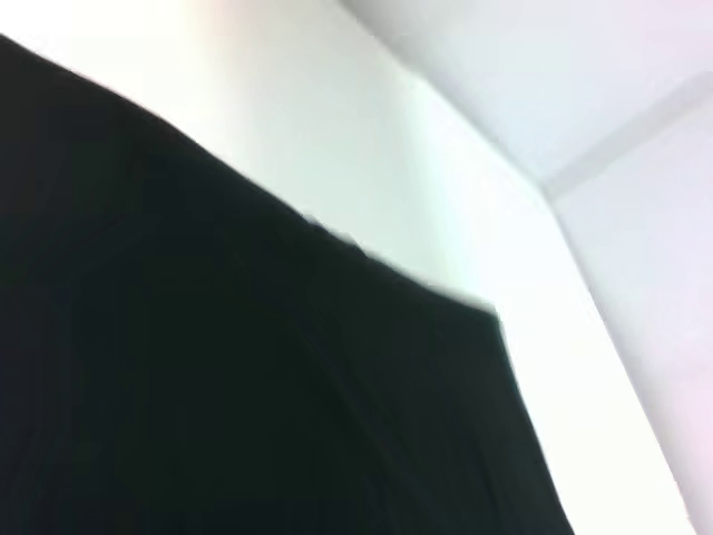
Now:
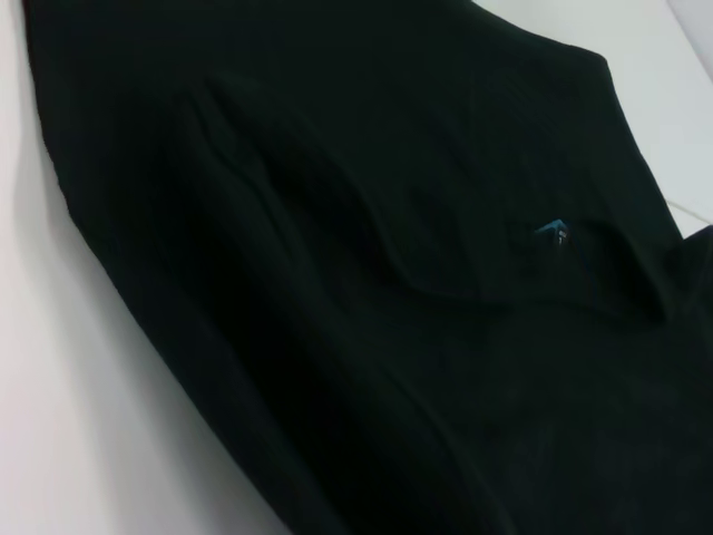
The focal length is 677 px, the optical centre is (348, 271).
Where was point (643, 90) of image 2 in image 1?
[529, 331]
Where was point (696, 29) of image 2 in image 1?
[587, 266]
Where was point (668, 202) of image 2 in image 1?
[542, 447]
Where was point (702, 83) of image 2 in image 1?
[588, 317]
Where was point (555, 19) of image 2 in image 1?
[453, 266]
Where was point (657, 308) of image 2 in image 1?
out of view
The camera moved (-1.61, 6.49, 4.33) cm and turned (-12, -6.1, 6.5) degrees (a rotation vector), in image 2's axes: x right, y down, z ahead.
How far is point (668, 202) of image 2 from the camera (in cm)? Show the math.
Same point in image 1: (542, 447)
Lens distortion: small
Corrected for the turn = (542, 447) rotated by (12, 6.1, -6.5) degrees = (627, 278)
Parallax in y = 278 - 202 = 76 px
Pixels from centre = 278 - 271 = 7 px
Depth = (focal length × move down - pixels from centre × move ahead) / parallax = (677 × 6.49 - 7 × 4.33) / 76 = (4393.73 - 30.31) / 76 = 4363.42 / 76 = 57.4 cm
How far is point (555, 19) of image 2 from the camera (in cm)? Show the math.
Same point in image 1: (453, 266)
Lens distortion: small
Corrected for the turn = (453, 266) rotated by (12, 6.1, -6.5) degrees = (523, 103)
Parallax in y = 103 - 19 = 84 px
Pixels from centre = 103 - 271 = -168 px
Depth = (focal length × move down - pixels from centre × move ahead) / parallax = (677 × 6.49 - (-168) × 4.33) / 84 = (4393.73 - (-727.44)) / 84 = 5121.17 / 84 = 61.0 cm
